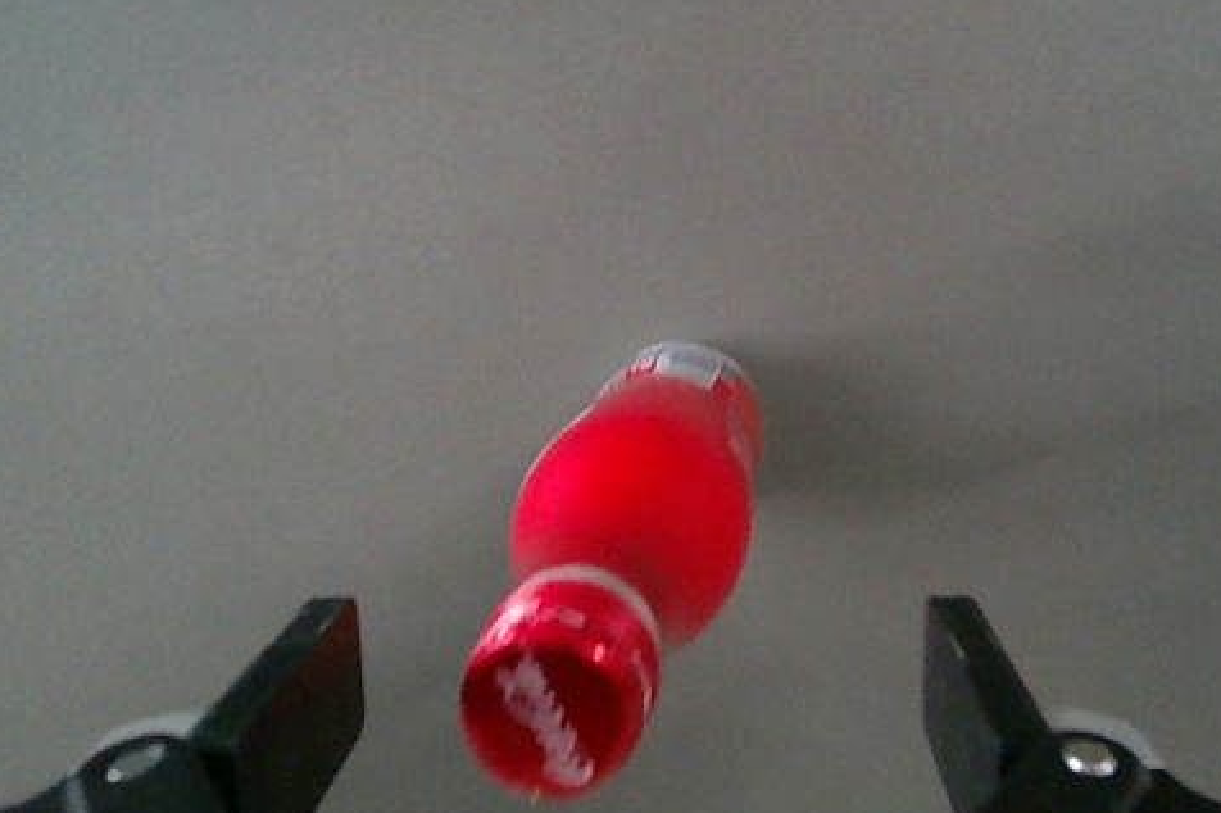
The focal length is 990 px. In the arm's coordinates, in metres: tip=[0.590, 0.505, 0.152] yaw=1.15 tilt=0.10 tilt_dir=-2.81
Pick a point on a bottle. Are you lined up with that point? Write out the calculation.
Bottle: at (634, 501)
Where the gripper would land: (631, 617)
Gap right in the image ≈ -0.001 m
Gap up in the image ≈ 0.013 m
Image right, in the arm's axes = (cos(yaw), sin(yaw)) = (cos(1.15), sin(1.15)) = (0.408, 0.913)
Image up, in the arm's axes = (-sin(yaw), cos(yaw)) = (-0.913, 0.408)
Move = gap right × image right + gap up × image up = -0.001 × (0.408, 0.913) + 0.013 × (-0.913, 0.408) = (-0.012, 0.004) m
New position = tip + move = (0.590, 0.505) + (-0.012, 0.004) = (0.578, 0.509) m
Length of the move = √((-0.012)² + 0.004²) = 0.013 m
Lined up (within 0.02 m)? 0.013 < 0.02, so yes
